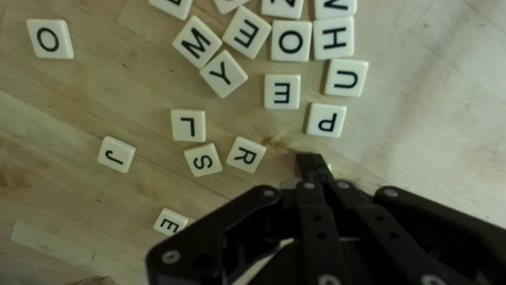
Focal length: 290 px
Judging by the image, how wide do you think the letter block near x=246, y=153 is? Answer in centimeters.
1.9 cm
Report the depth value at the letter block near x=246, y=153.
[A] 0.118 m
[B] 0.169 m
B
